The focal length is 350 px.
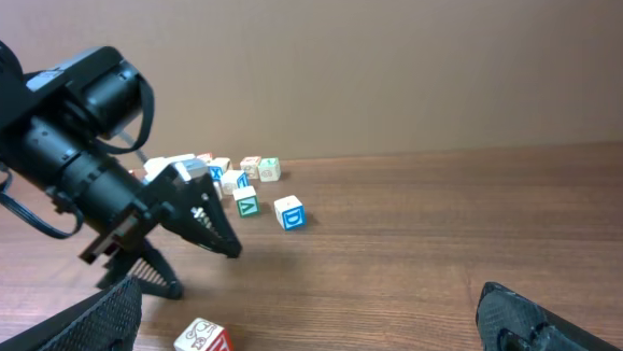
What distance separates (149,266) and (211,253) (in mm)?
84

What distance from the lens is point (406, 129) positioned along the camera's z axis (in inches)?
24.09

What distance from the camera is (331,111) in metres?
0.616

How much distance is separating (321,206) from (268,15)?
0.317 m

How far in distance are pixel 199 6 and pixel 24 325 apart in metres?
0.492

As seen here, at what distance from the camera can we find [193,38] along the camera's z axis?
590mm

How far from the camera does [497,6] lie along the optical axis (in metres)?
0.504

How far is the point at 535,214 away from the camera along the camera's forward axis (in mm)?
419

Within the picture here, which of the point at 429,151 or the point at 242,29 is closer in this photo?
the point at 242,29

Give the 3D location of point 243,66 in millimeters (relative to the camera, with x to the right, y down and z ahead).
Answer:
(-117, -189, 601)

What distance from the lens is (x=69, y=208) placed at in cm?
27.5

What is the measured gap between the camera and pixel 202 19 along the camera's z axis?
0.573m

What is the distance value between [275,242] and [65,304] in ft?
0.793

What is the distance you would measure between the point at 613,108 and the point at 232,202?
616 mm

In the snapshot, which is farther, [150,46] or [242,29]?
[150,46]

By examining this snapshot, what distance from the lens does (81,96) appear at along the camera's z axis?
283 mm

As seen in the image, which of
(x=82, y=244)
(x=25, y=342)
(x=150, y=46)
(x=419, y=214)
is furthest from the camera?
(x=150, y=46)

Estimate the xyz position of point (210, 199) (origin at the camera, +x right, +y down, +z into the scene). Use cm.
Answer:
(-9.1, 2.2, 31.3)

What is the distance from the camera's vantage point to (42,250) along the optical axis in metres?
0.491

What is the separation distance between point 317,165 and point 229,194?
16.5 cm

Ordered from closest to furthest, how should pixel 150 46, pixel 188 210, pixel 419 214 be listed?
pixel 188 210
pixel 419 214
pixel 150 46

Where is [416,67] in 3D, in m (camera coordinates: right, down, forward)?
(0.170, -0.175, 0.560)

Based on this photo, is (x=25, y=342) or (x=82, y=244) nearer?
(x=25, y=342)
